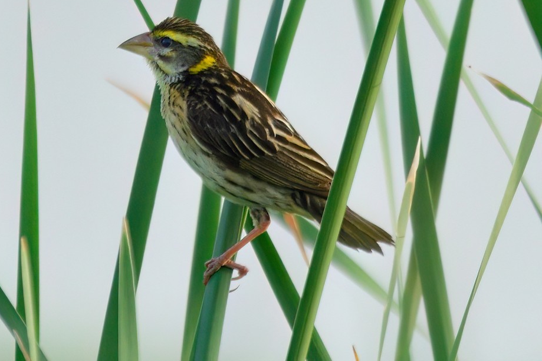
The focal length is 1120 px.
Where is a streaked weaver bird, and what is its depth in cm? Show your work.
Location: (238, 138)
Endpoints: (147, 32), (378, 252)
Span in pixels = √((378 - 147)² + (252 - 32)²) = 319 px
Real span ≈ 13.0 cm
Distance from the camera = focal length · real span / span in pixels = 1120 · 13.0 / 319 = 45.6 cm
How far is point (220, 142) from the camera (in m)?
0.452
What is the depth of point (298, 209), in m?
0.445
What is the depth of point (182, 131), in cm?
46.2
